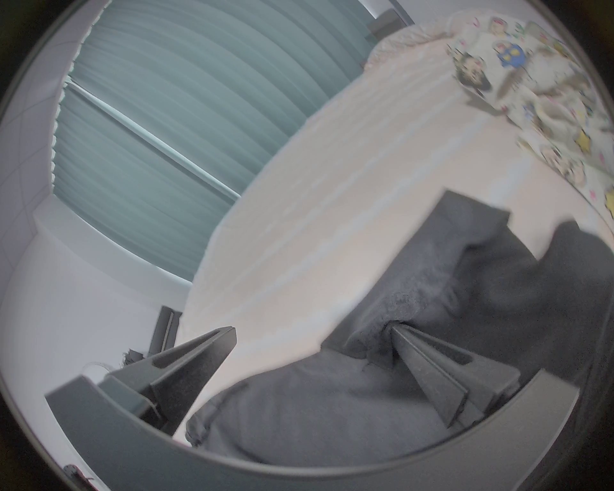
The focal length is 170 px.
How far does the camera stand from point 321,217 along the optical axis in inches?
9.26

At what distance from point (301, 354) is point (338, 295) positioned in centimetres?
7.1

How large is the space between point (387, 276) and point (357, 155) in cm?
21.3

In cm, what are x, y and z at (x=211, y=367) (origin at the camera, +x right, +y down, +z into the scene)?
(-4.6, 5.8, 6.2)

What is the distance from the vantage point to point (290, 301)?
0.647ft

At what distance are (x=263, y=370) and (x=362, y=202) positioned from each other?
0.236m

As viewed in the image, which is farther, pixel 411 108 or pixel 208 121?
pixel 208 121

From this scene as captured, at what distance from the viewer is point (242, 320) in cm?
25.8

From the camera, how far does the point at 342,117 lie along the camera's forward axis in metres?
0.401

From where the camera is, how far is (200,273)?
2.716 ft

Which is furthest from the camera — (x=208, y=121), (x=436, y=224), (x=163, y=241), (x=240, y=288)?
(x=163, y=241)

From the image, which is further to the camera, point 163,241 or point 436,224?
point 163,241

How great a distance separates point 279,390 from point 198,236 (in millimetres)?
1863

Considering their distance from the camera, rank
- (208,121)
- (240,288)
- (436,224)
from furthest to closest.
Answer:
(208,121), (240,288), (436,224)

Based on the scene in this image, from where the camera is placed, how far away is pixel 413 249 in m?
0.114

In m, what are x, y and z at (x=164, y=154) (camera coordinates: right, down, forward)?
(-1.149, -0.738, 0.979)

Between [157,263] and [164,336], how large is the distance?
3.097 feet

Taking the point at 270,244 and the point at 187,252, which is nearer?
the point at 270,244

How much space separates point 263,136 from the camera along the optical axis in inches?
42.21

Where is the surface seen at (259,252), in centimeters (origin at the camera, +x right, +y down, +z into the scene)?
(-9.8, 1.4, 33.8)

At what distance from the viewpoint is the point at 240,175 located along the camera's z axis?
125.1 cm

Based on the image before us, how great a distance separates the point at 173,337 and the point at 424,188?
245.4cm

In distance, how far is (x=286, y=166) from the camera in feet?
1.746
